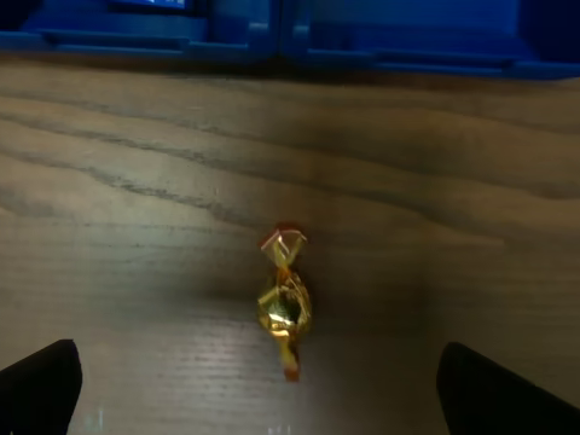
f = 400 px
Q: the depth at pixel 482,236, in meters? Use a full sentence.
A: The z-distance from the camera to pixel 482,236 is 0.17m.
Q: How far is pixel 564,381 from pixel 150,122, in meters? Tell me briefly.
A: Straight-line distance, pixel 564,381 to pixel 150,122: 0.20m.
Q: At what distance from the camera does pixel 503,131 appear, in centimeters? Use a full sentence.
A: The range from the camera to pixel 503,131 is 16cm.
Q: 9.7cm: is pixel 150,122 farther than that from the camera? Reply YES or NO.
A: YES
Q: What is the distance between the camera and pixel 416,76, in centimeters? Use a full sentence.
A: Along the camera's viewing axis, pixel 416,76 is 16cm out.
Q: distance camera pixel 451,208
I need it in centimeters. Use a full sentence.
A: The camera is separated from pixel 451,208 by 16cm.
